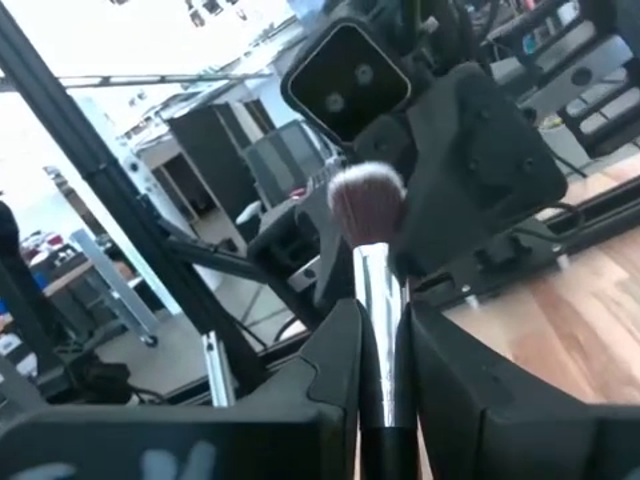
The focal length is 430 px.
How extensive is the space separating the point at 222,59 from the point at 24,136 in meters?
2.047

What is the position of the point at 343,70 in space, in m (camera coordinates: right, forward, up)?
(0.010, 0.185, 0.073)

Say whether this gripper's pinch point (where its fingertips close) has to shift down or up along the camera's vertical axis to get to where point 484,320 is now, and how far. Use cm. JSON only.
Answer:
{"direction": "down", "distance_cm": 6.7}

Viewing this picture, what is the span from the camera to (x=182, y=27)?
452.5 centimetres

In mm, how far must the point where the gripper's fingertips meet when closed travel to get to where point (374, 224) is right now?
23

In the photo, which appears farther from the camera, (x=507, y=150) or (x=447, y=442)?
(x=507, y=150)

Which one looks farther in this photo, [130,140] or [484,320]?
[130,140]

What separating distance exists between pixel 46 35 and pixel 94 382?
4.508 metres

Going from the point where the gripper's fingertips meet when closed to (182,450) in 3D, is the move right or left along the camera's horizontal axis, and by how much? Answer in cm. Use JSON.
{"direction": "left", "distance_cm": 2.8}

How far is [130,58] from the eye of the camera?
14.424ft

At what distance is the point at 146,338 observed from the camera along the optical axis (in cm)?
414.6

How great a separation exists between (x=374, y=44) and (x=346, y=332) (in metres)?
0.138

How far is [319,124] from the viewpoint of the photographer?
0.654 feet

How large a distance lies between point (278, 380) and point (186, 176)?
515.8 cm

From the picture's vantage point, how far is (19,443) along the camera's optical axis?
3.7 cm

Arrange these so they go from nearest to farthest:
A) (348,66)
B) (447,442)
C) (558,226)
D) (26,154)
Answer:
(447,442)
(348,66)
(558,226)
(26,154)

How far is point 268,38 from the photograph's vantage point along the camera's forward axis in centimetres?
486.2

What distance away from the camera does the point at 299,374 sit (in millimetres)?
68

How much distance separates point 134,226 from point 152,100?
469.2cm

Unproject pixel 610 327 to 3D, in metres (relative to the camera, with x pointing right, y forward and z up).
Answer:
(0.247, 0.353, -0.074)

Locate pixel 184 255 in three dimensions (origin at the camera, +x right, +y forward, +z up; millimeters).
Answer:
(-161, 525, -18)

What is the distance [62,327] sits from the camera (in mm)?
631

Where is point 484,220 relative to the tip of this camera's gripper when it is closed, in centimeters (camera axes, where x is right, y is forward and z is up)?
(4.2, 4.1, 2.6)

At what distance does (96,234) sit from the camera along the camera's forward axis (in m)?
4.445

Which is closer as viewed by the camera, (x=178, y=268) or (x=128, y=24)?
(x=178, y=268)

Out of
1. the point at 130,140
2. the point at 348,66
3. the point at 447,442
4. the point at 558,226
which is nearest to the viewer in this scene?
the point at 447,442

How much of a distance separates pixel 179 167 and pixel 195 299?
4.673 metres
